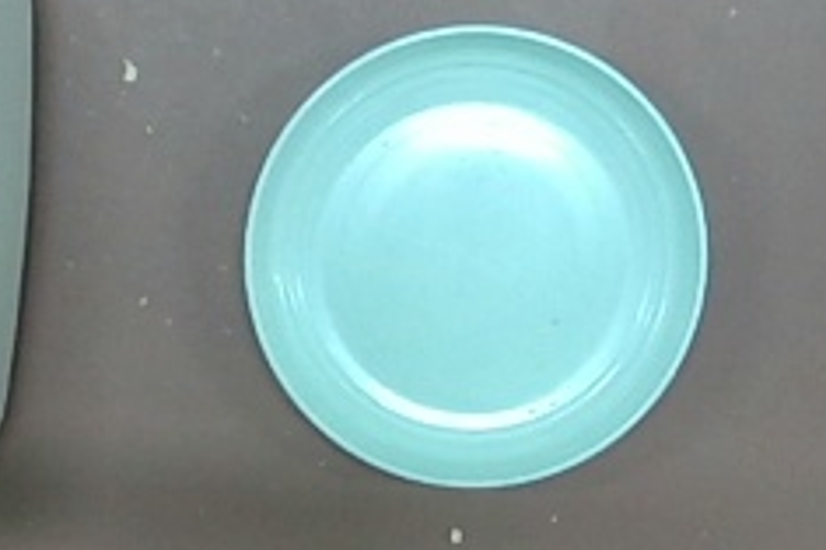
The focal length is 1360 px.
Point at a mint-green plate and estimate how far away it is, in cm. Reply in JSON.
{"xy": [474, 239], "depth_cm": 60.3}
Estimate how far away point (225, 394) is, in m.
0.62
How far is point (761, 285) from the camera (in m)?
0.61
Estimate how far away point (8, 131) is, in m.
0.55
